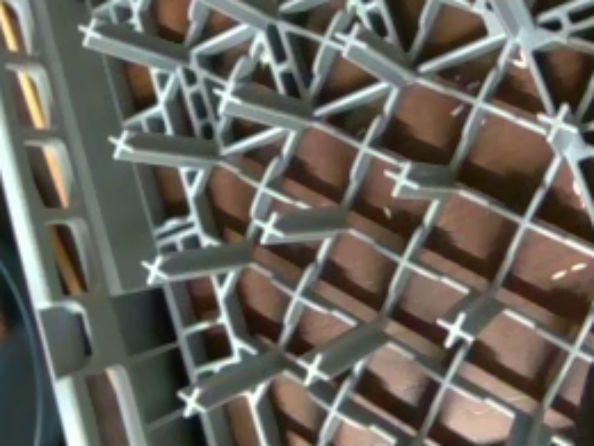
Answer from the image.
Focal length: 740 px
Prompt: distance from pixel (33, 371) to pixel (432, 426), in cm? Tell me briefly.
Response: In the real scene, pixel (33, 371) and pixel (432, 426) are separated by 22.9 cm, point to point.

Prompt: What is the Euclidean distance between pixel (85, 303) and pixel (149, 49), in cm? Tell me briefly.
Response: The segment joining pixel (85, 303) and pixel (149, 49) has a length of 12.0 cm.

Prompt: please estimate depth for pixel (33, 371)
Answer in cm. Tell me briefly.
Response: The z-distance from the camera to pixel (33, 371) is 42.7 cm.

